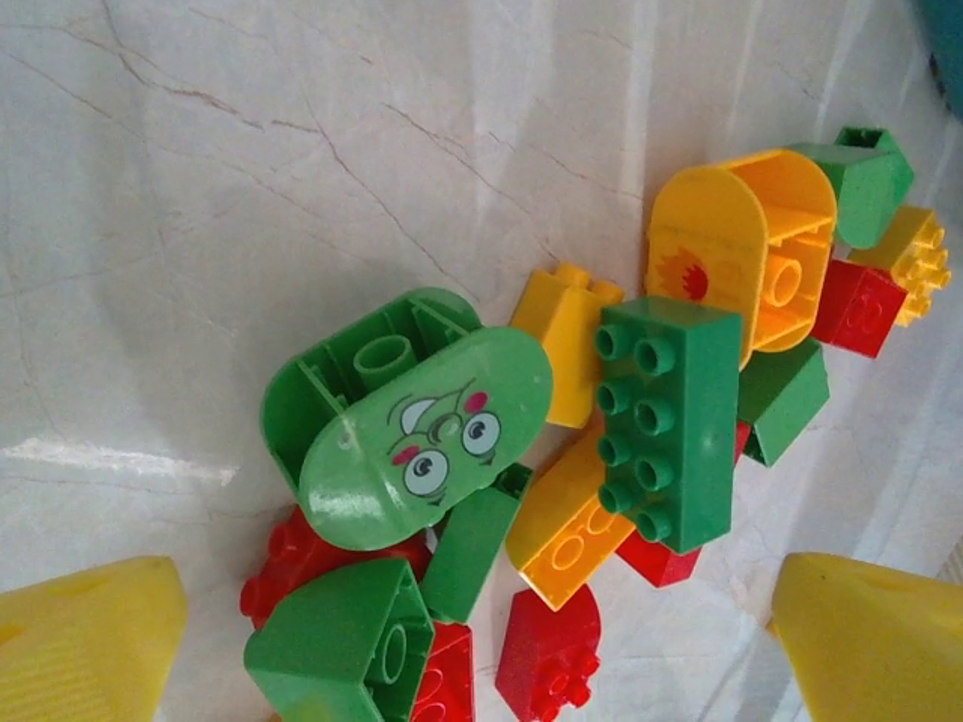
Which is positioned farther from the gripper's fingertips, the green brick at (784,387) or the orange lego at (741,229)?
Answer: The green brick
Is the green brick at (784,387) supposed to come closer to the camera or go farther from the camera to get to the green lego at (670,352)?
Answer: Closer
Should the robot shift its gripper right or left to make more space between the gripper and the green lego at (670,352)?
Answer: Left
vertically in the picture, does the orange lego at (741,229) go down or up to reach the green lego at (670,352)?
Answer: Down
